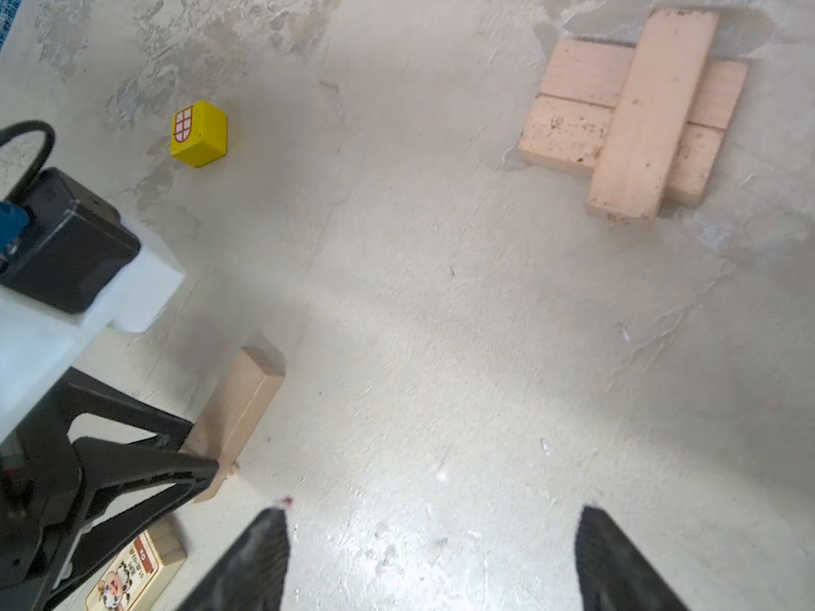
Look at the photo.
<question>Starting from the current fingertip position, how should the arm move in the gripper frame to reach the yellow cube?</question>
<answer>Left 13.8 centimetres, up 2.8 centimetres, forward 23.4 centimetres.</answer>
